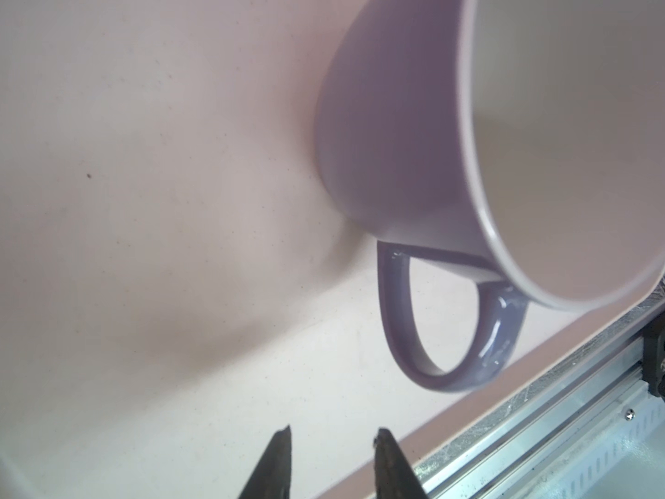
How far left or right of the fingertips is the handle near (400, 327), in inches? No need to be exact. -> Close to 1 inch to the right.
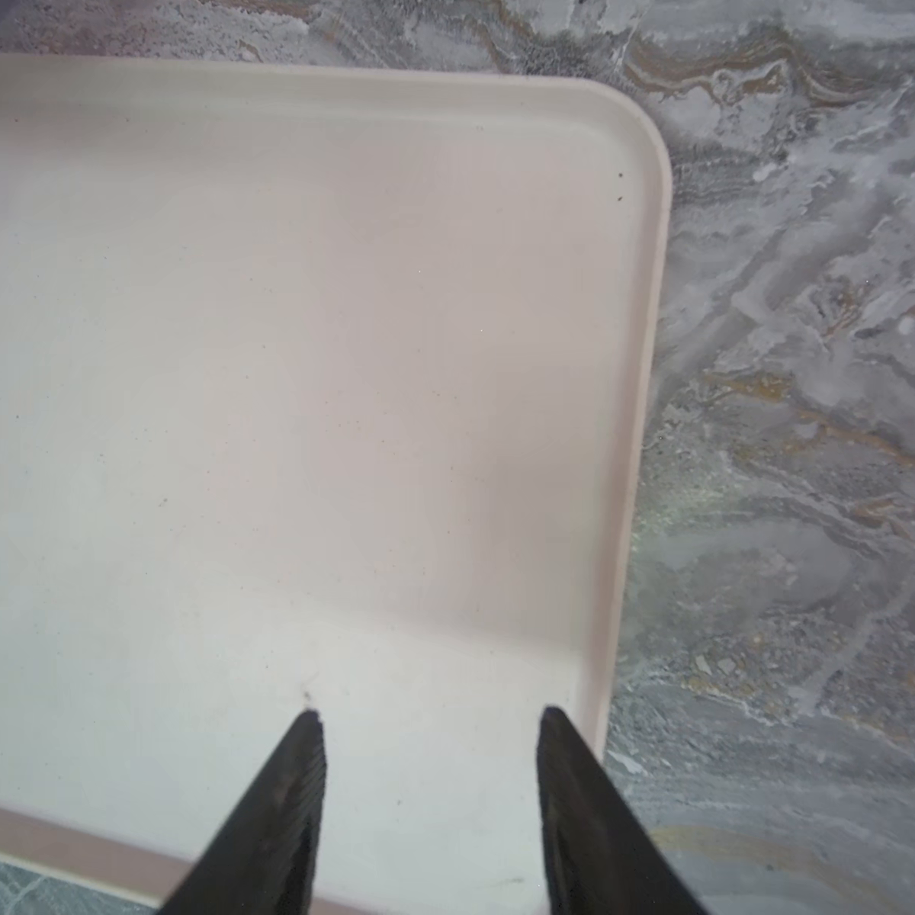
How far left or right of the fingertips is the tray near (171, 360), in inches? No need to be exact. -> Close to 4 inches to the left.
